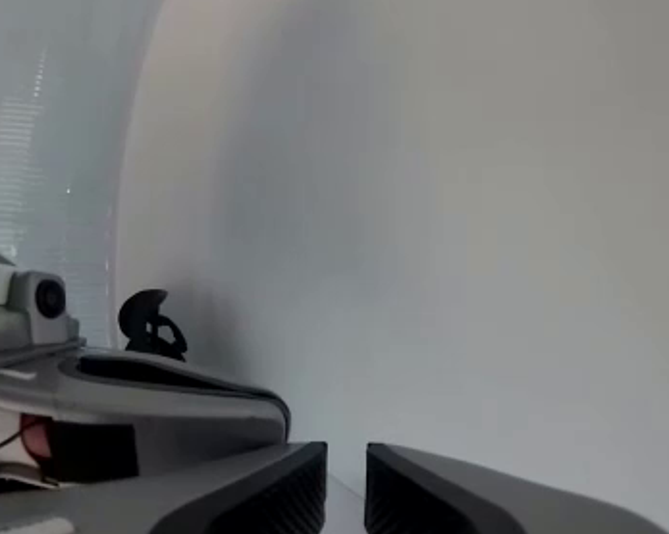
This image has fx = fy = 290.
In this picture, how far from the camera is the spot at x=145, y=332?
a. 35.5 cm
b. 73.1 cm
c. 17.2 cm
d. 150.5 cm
b. 73.1 cm
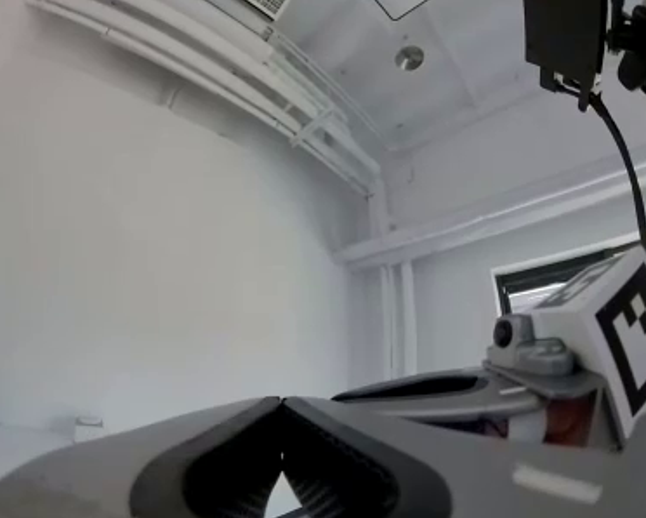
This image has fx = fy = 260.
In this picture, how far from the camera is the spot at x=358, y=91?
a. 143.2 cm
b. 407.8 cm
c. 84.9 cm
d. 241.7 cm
d. 241.7 cm
